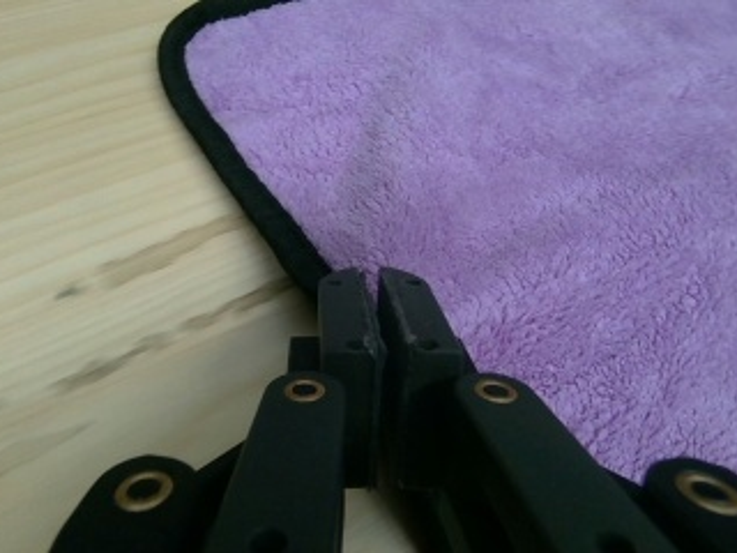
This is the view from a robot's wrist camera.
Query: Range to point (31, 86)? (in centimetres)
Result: It's roughly 15.6 centimetres from the lens.
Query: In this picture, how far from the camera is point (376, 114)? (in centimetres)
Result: That's 17.1 centimetres.
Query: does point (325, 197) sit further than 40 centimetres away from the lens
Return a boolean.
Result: false
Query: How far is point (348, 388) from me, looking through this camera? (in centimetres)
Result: Around 8.0 centimetres.
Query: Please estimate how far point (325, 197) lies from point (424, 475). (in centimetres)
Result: Roughly 9.0 centimetres.
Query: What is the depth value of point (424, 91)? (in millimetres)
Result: Looks like 180 millimetres.
